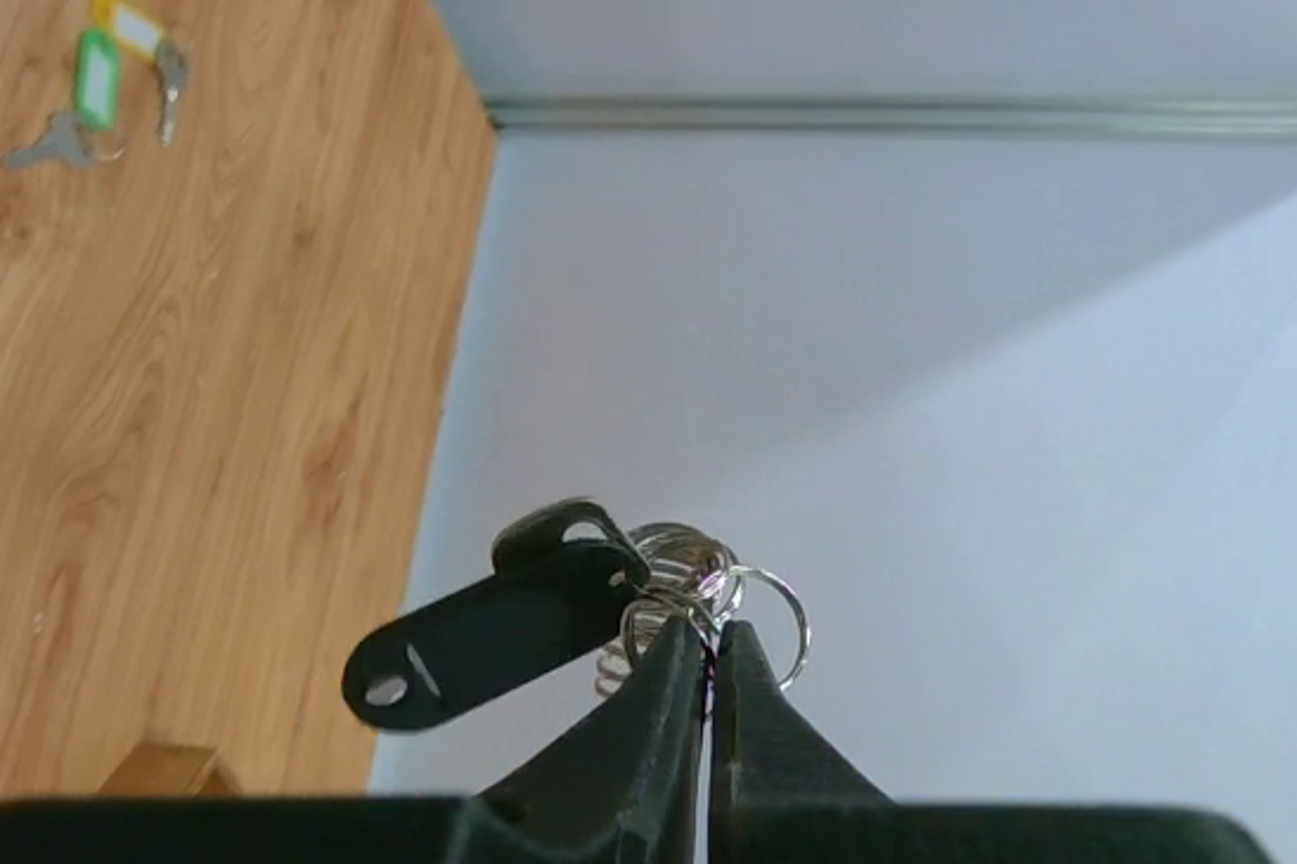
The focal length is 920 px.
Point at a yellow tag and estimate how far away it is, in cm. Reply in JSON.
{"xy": [133, 29], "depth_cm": 47.0}
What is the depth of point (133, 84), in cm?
47.3
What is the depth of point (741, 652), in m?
0.126
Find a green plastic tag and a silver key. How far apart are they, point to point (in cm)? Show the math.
Green plastic tag: at (98, 79), depth ≈ 44.9 cm
Silver key: at (65, 143), depth ≈ 43.4 cm
Difference in the image plane ≈ 3.8 cm
Depth difference = 44.9 - 43.4 = 1.5 cm
Total distance = √(difference in the image plane² + depth difference²) = √(3.8² + 1.5²) = 4.1 cm
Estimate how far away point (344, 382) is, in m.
0.688
